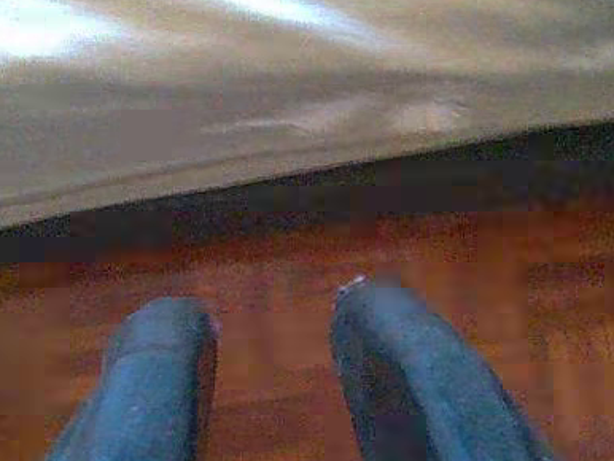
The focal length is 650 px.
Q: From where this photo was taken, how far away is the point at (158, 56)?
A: 11.1 in.
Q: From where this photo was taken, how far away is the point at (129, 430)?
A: 2.3 in.
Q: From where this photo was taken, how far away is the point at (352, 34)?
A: 11.8 in.
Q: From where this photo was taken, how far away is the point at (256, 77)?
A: 12.1 in.
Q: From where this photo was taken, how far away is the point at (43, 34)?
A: 10.3 in.
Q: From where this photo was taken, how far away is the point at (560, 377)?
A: 33.0 in.
